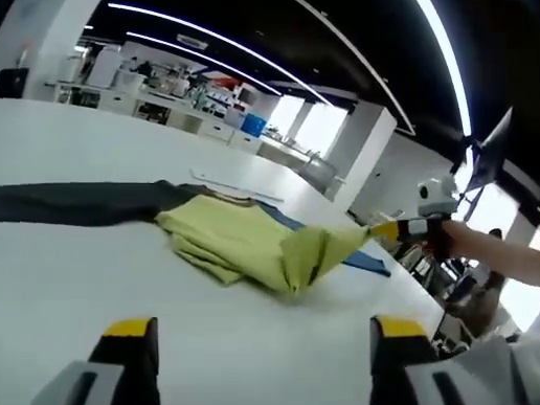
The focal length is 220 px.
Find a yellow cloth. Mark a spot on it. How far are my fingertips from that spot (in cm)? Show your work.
Where the fingertips would meet: at (258, 313), depth ≈ 12.4 cm
Yellow cloth: at (199, 228), depth ≈ 32.6 cm
Ahead = object depth - fingertip depth = 32.6 - 12.4 = 20.2 cm
Right of the fingertips ≈ -9.4 cm
Down from the fingertips ≈ -5.0 cm
Distance = √(ahead² + right² + down²) = √(20.2² + (-9.4)² + (-5.0)²) = 22.8 cm
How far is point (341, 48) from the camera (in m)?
2.526
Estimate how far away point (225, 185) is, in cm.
56.1
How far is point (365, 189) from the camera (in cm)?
494.4
